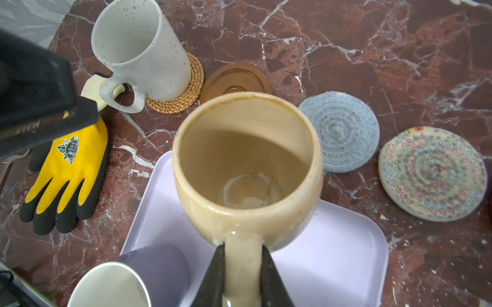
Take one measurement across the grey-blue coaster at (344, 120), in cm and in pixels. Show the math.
Real span ~ 10.3 cm
Opposite edges: (328, 92), (360, 166)
Apparent span = sqrt((360 - 328)**2 + (166 - 92)**2) = 81 px
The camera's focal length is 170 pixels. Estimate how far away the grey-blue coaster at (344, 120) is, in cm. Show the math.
Distance = focal length * real span / apparent span = 170 * 10.3 / 81 = 21.6 cm
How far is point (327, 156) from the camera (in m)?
0.228
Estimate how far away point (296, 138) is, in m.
0.121
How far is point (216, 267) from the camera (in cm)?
7.2
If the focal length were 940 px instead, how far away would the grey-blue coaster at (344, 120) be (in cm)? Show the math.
Distance = focal length * real span / apparent span = 940 * 10.3 / 81 = 119.5 cm
